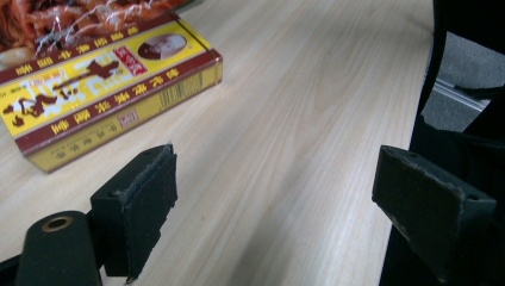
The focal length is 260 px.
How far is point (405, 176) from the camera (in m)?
0.078
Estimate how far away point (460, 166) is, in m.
0.273
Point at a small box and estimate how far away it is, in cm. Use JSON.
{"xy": [82, 93], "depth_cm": 14.2}
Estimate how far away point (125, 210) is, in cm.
6.2
